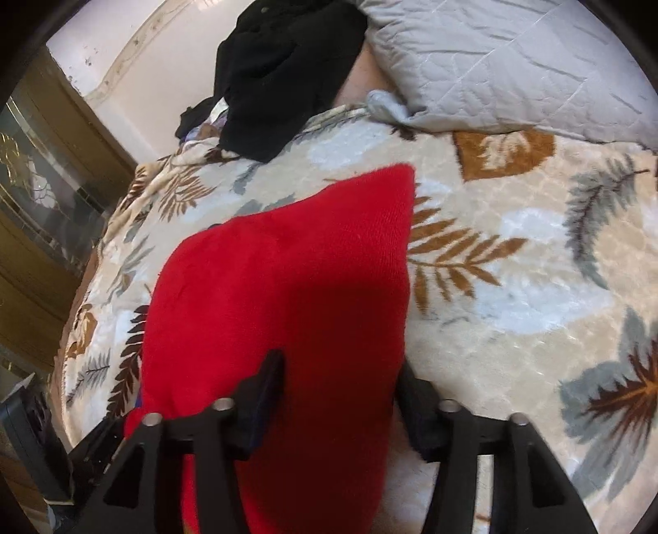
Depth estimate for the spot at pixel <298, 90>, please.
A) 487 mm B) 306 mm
B
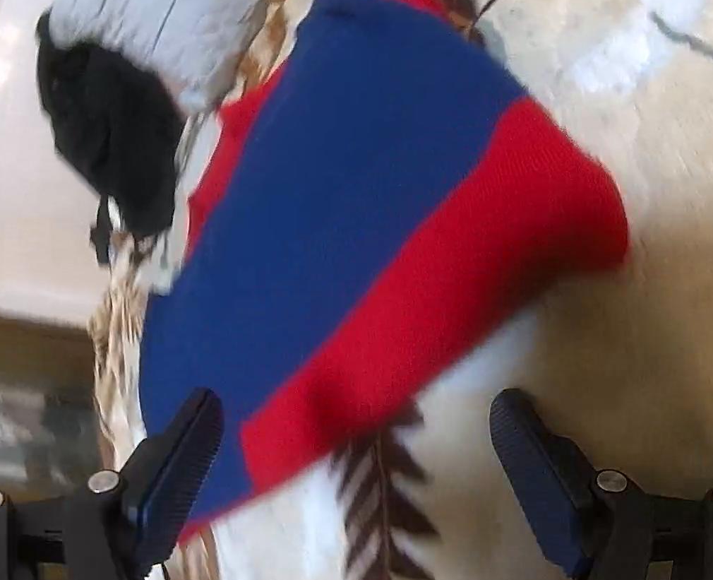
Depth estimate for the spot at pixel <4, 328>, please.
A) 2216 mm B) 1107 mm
B
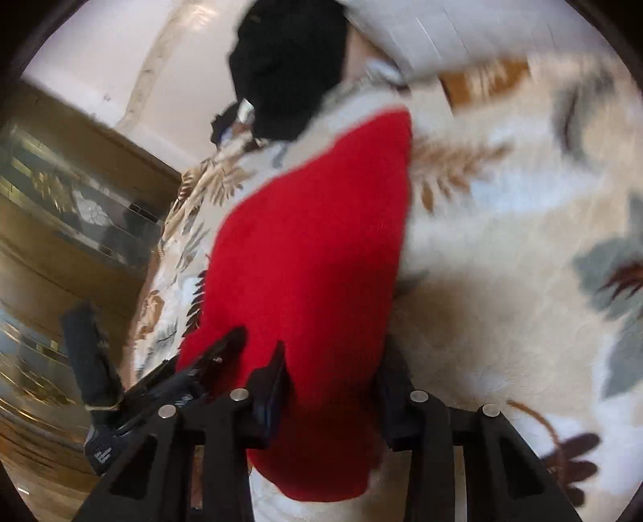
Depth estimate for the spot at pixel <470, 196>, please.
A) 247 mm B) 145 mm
B
